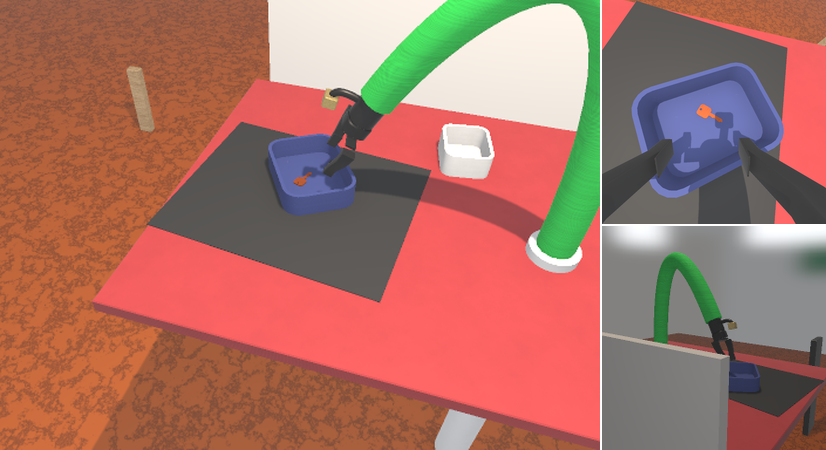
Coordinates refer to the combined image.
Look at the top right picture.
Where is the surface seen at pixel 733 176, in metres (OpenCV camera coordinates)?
(0.033, 0.108, 0.172)

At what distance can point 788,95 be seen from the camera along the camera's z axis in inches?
8.92

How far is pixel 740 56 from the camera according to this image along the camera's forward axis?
237mm

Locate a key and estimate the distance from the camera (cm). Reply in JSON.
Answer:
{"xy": [707, 112], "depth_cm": 18.8}

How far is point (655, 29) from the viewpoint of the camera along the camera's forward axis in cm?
23.0

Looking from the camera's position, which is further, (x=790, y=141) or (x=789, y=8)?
(x=789, y=8)

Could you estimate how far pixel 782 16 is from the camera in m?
1.57

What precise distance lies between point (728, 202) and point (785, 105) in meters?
0.21

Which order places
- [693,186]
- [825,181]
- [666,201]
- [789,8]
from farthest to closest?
[789,8], [825,181], [666,201], [693,186]

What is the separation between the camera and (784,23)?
5.033ft

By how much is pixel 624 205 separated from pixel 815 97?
403 mm

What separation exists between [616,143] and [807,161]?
337 millimetres

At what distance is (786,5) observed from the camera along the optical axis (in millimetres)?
1648

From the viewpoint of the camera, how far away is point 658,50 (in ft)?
0.71

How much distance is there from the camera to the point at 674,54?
219mm

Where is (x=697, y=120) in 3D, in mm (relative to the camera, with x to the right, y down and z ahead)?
(-31, 15, 186)

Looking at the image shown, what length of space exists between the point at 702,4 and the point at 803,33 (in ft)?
5.00

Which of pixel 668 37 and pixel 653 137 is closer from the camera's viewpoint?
pixel 653 137

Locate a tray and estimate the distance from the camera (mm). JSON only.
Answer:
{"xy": [701, 136], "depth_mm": 180}
